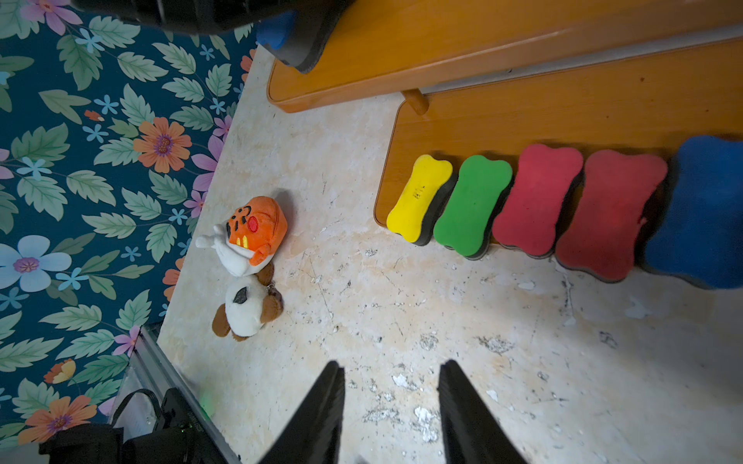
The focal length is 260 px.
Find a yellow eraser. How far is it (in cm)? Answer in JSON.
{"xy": [419, 207], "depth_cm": 21.6}
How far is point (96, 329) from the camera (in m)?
0.506
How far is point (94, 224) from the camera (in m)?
0.485
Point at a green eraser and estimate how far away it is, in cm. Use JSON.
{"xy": [463, 226], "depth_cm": 19.4}
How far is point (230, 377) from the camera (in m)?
0.351
